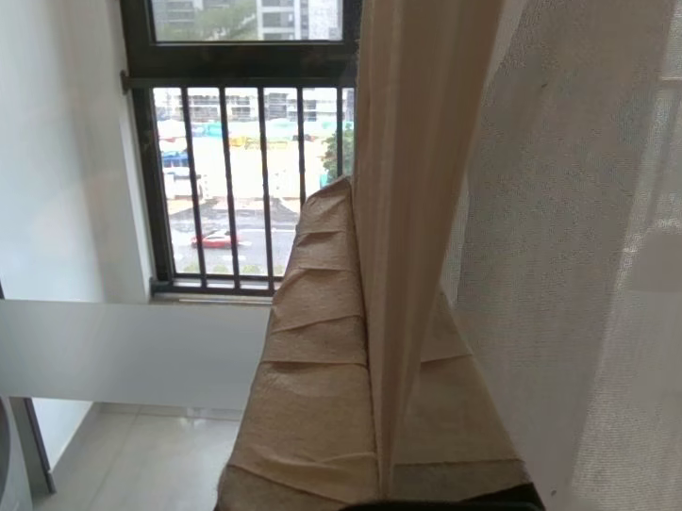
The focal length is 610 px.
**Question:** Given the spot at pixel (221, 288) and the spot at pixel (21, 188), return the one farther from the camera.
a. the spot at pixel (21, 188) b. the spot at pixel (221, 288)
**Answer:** b.

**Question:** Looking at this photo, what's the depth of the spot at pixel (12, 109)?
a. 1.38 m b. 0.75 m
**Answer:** a.

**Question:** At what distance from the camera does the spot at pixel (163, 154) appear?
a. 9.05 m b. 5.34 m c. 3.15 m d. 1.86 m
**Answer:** d.

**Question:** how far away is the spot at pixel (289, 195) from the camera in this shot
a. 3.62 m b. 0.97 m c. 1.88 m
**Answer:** c.

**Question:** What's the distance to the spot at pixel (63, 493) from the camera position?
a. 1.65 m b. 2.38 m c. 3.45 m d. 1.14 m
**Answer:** a.

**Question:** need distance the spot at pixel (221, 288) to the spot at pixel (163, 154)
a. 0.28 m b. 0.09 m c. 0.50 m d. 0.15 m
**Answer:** c.

